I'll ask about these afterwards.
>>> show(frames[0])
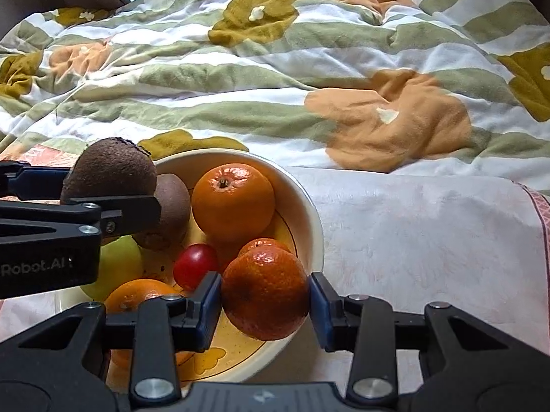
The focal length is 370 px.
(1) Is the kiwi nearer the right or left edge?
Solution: left
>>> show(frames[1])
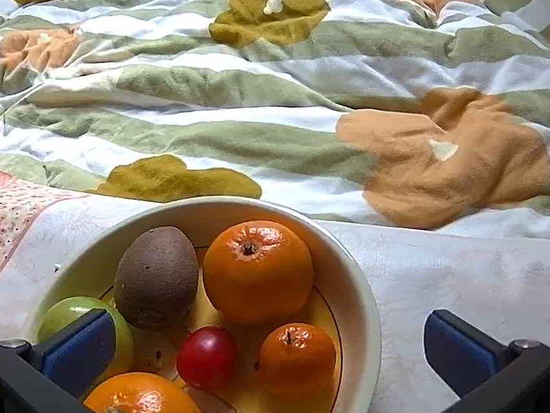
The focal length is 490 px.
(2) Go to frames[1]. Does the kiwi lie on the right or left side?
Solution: left
